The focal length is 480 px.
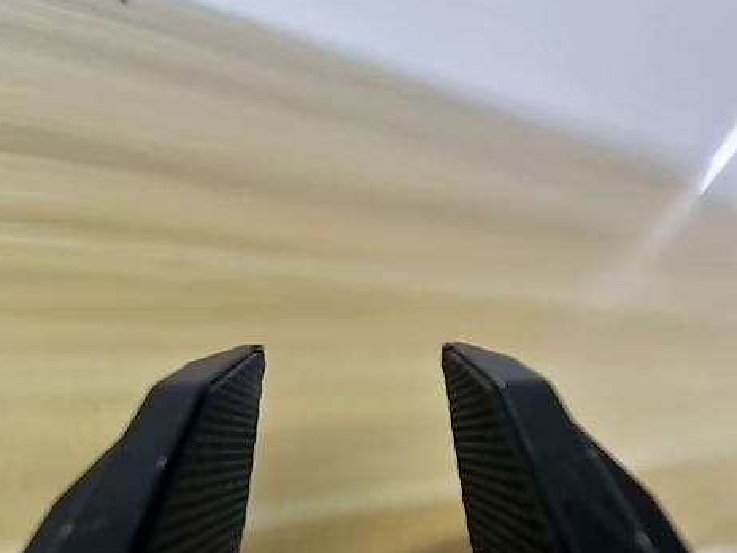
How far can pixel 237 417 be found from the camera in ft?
0.264

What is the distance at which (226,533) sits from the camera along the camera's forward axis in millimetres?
73

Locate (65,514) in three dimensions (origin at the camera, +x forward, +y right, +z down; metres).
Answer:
(0.055, -0.036, 0.029)

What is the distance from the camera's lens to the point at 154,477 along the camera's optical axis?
56 mm

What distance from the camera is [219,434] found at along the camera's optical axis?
7.2 cm

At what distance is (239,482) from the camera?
0.080 metres

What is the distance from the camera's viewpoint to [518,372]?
76mm

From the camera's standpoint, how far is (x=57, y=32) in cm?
33.9

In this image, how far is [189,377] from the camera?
7.4 centimetres

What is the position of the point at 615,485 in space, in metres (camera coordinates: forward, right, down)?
(0.060, 0.030, 0.026)

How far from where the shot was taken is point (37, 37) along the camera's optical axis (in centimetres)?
32.1
